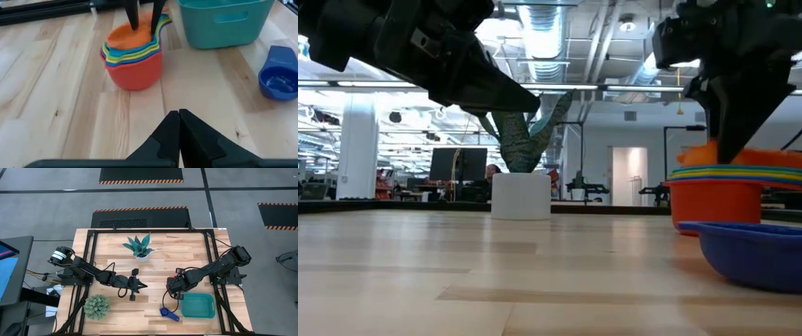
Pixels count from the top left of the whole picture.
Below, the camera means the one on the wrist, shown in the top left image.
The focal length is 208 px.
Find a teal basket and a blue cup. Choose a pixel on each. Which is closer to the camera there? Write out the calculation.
Teal basket: pixel (223, 12), depth ≈ 28.2 cm
Blue cup: pixel (283, 81), depth ≈ 25.5 cm
Depths: 25.5 < 28.2
Closer to the camera: blue cup
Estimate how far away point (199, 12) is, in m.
0.284
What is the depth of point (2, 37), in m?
0.464
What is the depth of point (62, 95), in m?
0.302
